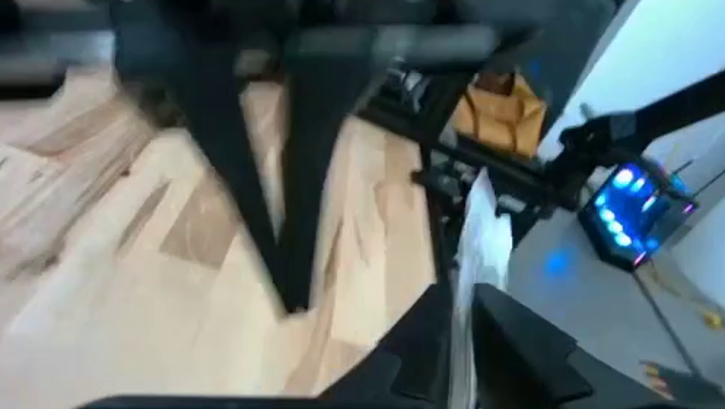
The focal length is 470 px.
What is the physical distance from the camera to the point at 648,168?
2.342 metres

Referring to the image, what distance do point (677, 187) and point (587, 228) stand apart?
1.784ft

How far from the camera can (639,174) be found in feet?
7.977

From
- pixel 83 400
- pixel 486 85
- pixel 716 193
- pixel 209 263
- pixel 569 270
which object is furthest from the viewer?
pixel 716 193

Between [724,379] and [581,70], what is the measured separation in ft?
5.225

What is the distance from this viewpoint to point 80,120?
0.417 meters

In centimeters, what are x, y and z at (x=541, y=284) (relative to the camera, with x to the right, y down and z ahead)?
(78.1, 34.5, 197.5)

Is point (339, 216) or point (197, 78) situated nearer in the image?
point (197, 78)

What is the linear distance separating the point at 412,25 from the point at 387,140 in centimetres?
49.1

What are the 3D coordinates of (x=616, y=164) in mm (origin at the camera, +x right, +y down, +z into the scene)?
(368, -59, 654)

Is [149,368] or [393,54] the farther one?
[149,368]

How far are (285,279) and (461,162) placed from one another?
0.579m

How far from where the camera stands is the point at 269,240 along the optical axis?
0.140m

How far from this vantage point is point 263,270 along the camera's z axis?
14.2cm

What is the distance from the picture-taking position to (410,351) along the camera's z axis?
0.070m

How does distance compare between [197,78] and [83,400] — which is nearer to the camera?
[197,78]

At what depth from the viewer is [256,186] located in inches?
5.42

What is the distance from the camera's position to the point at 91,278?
302mm

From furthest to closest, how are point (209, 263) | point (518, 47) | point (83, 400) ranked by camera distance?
1. point (209, 263)
2. point (83, 400)
3. point (518, 47)

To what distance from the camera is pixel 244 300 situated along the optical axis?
336mm

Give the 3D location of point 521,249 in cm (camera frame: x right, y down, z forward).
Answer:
(74.9, 20.9, 215.4)

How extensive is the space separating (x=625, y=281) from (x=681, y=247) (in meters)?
0.810

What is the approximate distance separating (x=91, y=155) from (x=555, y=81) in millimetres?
1602
